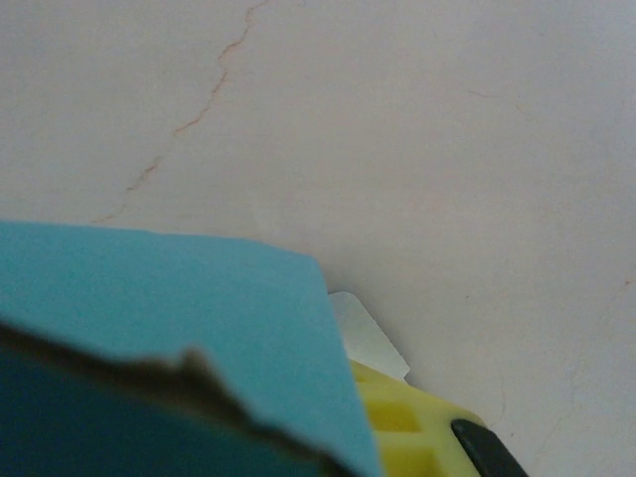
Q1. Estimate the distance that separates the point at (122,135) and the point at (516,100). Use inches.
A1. approx. 6.0 inches

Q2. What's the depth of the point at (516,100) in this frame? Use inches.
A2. approx. 5.7 inches

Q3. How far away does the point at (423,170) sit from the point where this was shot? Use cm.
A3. approx. 14.5 centimetres

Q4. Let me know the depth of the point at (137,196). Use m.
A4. approx. 0.151 metres

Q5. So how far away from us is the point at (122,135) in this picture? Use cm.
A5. approx. 15.4 centimetres

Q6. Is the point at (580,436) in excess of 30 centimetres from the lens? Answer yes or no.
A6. no

